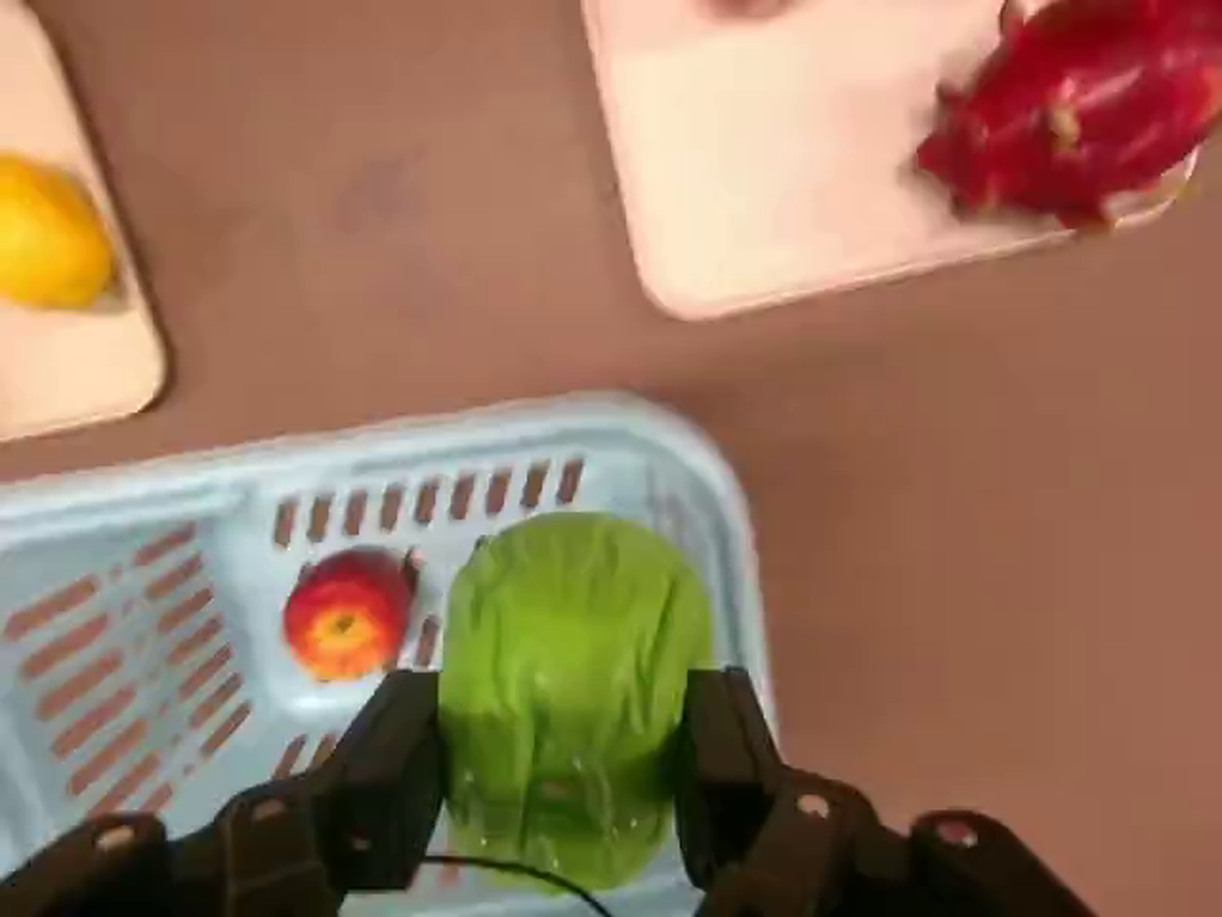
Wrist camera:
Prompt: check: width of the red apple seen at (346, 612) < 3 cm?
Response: no

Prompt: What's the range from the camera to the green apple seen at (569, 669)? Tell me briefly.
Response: Maybe 12.3 cm.

